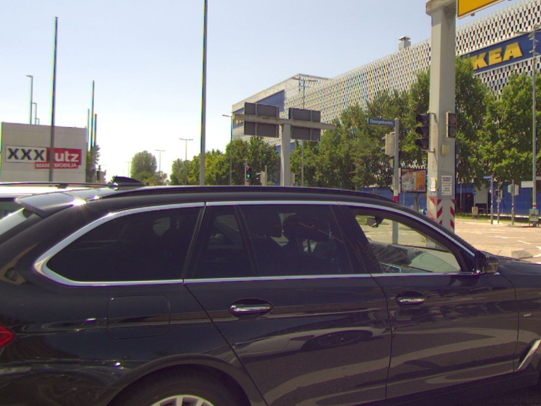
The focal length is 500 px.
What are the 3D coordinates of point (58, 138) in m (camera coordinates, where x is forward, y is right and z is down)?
(34.99, -14.03, -4.19)

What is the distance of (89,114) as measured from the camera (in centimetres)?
4572

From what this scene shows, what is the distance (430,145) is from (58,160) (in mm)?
29843

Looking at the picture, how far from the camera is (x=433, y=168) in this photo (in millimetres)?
10992

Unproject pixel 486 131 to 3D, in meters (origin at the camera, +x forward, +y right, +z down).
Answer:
(52.25, 23.50, -7.52)

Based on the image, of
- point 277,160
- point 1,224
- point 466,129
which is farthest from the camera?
point 466,129

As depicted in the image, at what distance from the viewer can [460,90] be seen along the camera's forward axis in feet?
197

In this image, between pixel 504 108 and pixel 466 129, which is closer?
pixel 504 108

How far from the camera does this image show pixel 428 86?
37.1 feet

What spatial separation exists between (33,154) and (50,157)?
0.96m

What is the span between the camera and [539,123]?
156 feet

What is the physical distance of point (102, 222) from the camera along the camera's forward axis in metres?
2.43

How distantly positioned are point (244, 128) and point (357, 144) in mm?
46268

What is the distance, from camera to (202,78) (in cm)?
2353

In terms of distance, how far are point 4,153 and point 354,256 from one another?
35.1 m

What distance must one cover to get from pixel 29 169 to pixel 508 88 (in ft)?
152

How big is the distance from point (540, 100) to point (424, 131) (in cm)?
4641

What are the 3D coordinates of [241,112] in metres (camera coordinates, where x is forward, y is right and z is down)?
(27.28, -1.52, -4.73)

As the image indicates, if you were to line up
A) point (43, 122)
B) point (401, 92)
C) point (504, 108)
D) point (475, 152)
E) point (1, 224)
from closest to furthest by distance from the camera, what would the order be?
point (1, 224) < point (43, 122) < point (504, 108) < point (475, 152) < point (401, 92)

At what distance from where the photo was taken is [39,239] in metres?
2.27

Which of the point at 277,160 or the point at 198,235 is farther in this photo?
the point at 277,160

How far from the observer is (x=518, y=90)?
49.0 meters

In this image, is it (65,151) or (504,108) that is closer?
(65,151)
